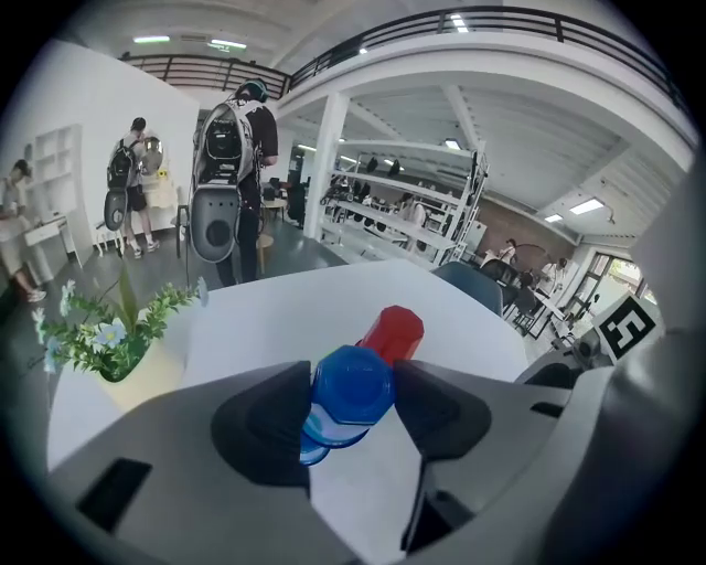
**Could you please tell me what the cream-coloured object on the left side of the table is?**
A pot with a flowering plant

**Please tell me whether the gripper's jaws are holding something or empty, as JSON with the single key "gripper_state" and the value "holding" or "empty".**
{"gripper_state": "holding"}

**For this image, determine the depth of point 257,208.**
Its depth is about 1008 millimetres.

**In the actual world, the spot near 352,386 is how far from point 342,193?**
Roughly 2684 millimetres.

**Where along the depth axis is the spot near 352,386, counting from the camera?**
It's roughly 81 millimetres from the lens.

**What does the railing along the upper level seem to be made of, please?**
Dark-coloured metal, it seems

